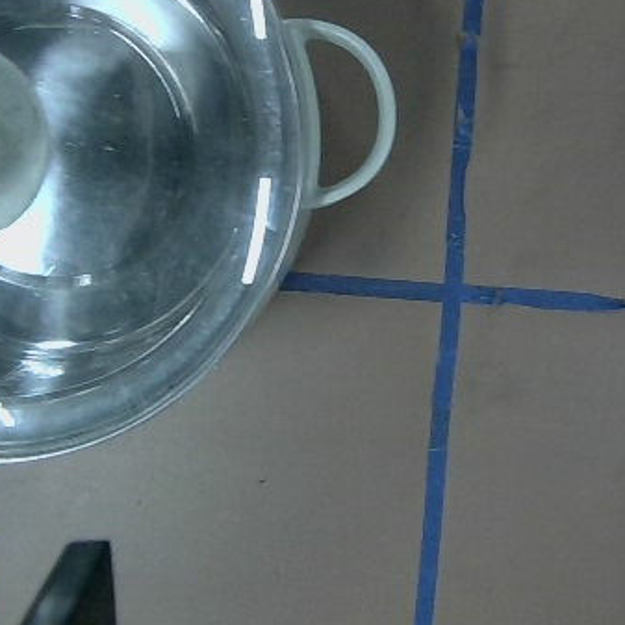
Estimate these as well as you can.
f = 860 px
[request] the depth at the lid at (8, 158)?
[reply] 28.3 cm.
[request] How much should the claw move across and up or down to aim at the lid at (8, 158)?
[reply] Left 11.1 cm; up 7.5 cm.
